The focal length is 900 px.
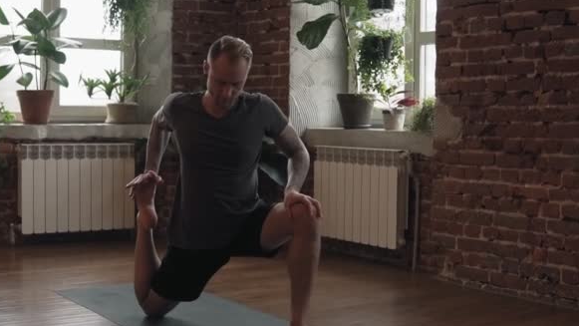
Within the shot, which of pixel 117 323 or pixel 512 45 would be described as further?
pixel 512 45

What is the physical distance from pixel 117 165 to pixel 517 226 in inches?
109

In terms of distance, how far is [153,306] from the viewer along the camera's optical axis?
11.9 ft

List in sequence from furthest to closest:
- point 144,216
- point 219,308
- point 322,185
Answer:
point 322,185, point 219,308, point 144,216

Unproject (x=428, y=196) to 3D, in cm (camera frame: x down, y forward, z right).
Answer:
(19, 506, 78)

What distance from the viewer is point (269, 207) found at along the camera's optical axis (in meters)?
3.35

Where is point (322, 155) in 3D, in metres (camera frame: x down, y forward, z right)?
(-0.05, 5.64, 0.21)

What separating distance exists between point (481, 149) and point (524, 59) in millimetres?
511

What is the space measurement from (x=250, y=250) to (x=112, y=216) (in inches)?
112

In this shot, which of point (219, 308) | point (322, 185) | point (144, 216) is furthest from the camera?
point (322, 185)

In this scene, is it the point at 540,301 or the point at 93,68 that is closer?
the point at 540,301

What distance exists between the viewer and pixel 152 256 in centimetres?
349

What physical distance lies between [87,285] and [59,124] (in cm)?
180

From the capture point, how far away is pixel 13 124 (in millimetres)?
5791

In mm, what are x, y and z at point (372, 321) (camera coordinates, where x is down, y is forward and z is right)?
(670, 3790, 350)

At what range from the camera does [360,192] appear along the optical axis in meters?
5.28

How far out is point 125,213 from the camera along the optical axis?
6.00 m

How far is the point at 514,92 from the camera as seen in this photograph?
4.34m

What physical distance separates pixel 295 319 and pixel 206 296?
1140 mm

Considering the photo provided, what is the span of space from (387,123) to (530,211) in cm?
131

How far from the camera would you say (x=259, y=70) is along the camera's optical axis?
615cm

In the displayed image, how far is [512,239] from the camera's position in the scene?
4.39 meters
